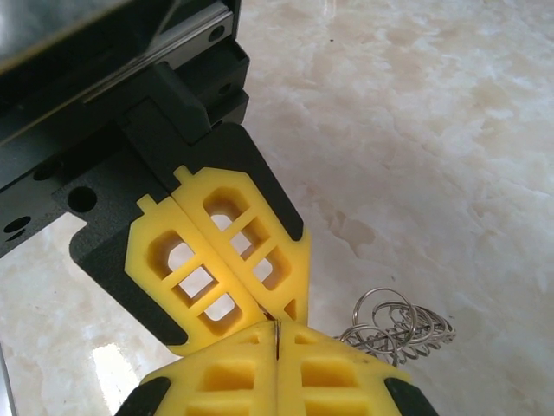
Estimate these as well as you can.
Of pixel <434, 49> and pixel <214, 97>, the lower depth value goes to pixel <214, 97>.
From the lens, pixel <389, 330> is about 24.3 centimeters away.
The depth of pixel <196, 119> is 8.7 centimeters.
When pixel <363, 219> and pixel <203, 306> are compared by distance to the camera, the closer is pixel <203, 306>.
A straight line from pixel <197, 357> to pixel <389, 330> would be 20.4 centimeters long.
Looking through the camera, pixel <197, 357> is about 7.2 centimeters away.
